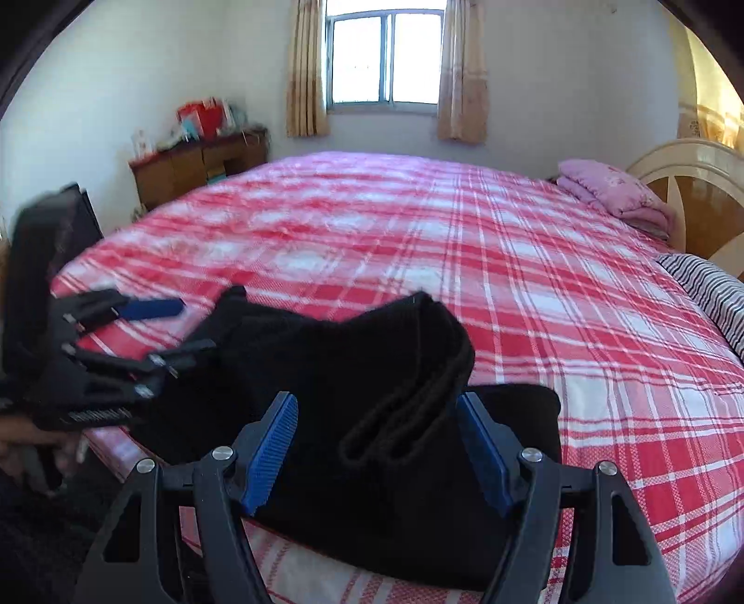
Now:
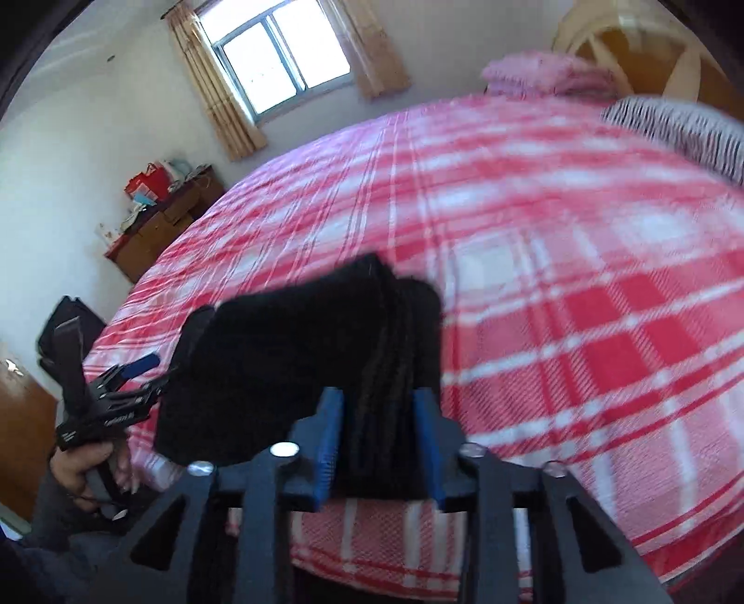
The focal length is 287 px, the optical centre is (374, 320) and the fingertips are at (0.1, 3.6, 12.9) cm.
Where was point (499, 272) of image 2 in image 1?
[595, 407]
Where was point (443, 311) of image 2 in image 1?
[558, 429]
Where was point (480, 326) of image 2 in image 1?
[582, 452]
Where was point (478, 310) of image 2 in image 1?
[580, 436]
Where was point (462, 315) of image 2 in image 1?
[569, 437]
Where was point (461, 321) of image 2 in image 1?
[570, 443]
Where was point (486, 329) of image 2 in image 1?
[586, 456]
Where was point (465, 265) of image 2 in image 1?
[571, 391]
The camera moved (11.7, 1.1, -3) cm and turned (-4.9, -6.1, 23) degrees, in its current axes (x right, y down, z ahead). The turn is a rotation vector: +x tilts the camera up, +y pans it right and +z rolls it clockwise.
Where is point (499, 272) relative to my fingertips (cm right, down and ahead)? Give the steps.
Same point in image 1: (595, 407)
Lens distortion: too large to triangulate
Depth: about 17.9 cm
Right of the camera: about 8.5 cm
Down from the camera: about -3.2 cm
From the fingertips = (right, down, depth) - fingertips = (8.5, -3.2, 17.9) - (0.1, 3.6, 12.9) = (8.4, -6.8, 5.0) cm
Between the fingers? no
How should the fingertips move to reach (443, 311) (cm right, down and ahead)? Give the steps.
Same point in image 1: (558, 429)
Lens distortion: too large to triangulate
Depth: about 17.9 cm
Right of the camera = (x - centre x) * depth / focal length = (443 - 374) * 17.9 / 287 = 4.3 cm
Down from the camera = (y - centre y) * depth / focal length = (311 - 320) * 17.9 / 287 = -0.6 cm
From the fingertips = (right, down, depth) - fingertips = (4.3, -0.6, 17.9) - (0.1, 3.6, 12.9) = (4.2, -4.2, 5.0) cm
Between the fingers? no
